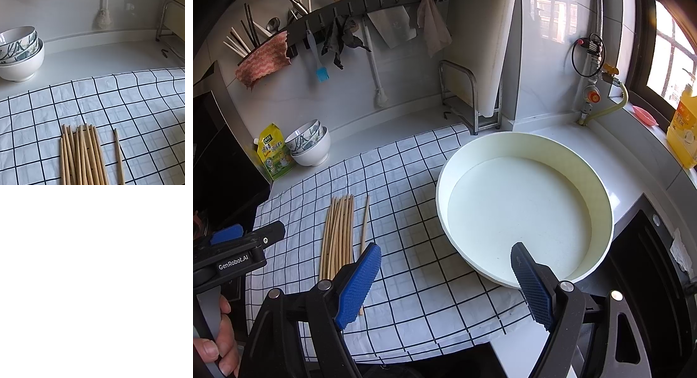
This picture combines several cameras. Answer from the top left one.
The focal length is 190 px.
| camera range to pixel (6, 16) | 41.9 cm. |
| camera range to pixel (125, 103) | 39.2 cm. |
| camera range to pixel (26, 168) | 28.5 cm. |
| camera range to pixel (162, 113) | 37.7 cm. |
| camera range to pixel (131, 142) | 32.7 cm. |
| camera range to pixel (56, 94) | 39.2 cm. |
